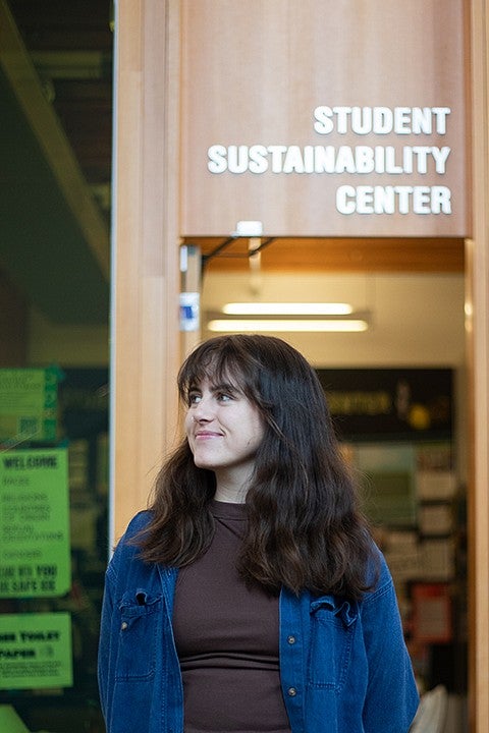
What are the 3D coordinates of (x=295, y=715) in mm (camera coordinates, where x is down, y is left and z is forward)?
(691, -102, 2383)

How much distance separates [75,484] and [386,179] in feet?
4.54

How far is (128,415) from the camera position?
376cm

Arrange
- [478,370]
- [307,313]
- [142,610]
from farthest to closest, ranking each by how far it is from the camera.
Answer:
[307,313] > [478,370] > [142,610]

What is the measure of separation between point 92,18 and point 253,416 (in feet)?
6.56

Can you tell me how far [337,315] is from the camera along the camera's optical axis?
7.36 metres

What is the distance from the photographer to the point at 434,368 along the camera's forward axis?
26.3ft

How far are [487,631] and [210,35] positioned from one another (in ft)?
6.82

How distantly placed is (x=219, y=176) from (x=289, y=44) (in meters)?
0.49

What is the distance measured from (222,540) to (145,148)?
170 centimetres

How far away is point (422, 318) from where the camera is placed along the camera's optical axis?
784 centimetres

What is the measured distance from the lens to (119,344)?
12.4 ft

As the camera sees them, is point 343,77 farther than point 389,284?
No

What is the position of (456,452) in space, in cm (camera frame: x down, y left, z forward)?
(58, -142, 805)

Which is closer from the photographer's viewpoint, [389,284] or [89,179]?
[89,179]

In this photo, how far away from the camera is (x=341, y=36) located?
388cm

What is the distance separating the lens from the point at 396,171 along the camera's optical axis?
12.6 feet

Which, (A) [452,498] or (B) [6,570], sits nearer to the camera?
(B) [6,570]

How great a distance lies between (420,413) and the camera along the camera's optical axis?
806 centimetres

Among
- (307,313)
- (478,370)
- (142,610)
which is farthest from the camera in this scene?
(307,313)

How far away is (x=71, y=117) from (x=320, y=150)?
0.82 meters

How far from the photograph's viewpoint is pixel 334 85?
3.86 m

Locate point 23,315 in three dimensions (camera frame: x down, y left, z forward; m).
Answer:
(-0.16, 0.71, 3.85)
